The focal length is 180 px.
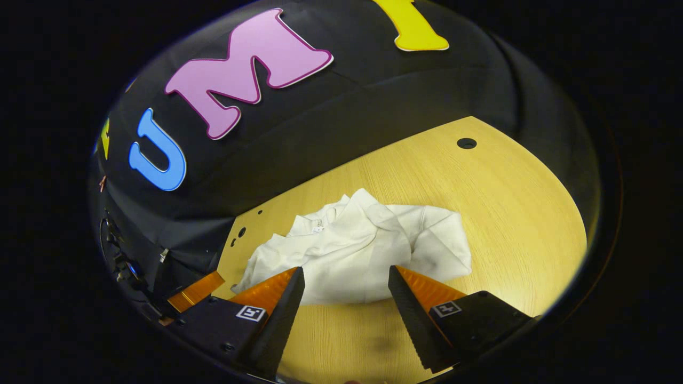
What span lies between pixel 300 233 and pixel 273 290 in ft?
1.056

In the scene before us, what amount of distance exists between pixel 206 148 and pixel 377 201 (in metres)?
0.482

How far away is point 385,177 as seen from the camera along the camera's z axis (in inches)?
16.29

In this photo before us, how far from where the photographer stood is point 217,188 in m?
0.486

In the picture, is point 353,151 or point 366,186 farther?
point 353,151

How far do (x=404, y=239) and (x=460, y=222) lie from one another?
0.334 feet

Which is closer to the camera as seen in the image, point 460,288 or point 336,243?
point 460,288

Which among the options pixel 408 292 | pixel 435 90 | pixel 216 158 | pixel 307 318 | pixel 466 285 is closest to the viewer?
pixel 408 292

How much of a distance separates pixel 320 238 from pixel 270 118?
346 millimetres

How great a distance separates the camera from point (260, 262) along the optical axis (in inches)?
14.89

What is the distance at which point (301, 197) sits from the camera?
54.3 cm

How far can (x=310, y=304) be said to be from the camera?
0.858 feet

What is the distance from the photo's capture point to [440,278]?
184 mm

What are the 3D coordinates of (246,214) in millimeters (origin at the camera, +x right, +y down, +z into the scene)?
(-428, 92, 681)

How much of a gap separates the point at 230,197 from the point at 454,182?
0.693 m

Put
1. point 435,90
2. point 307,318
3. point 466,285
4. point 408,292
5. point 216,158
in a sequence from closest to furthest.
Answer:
1. point 408,292
2. point 466,285
3. point 307,318
4. point 435,90
5. point 216,158

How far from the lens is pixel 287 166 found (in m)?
0.504

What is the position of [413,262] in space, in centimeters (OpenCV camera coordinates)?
(10.9, 11.3, 22.7)

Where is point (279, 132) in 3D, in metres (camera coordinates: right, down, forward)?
(-0.161, -0.188, 0.390)

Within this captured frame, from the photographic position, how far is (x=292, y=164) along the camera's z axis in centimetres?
50.0

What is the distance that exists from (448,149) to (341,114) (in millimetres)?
292

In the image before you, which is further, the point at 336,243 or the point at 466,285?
the point at 336,243

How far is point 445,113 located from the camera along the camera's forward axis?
0.391 metres
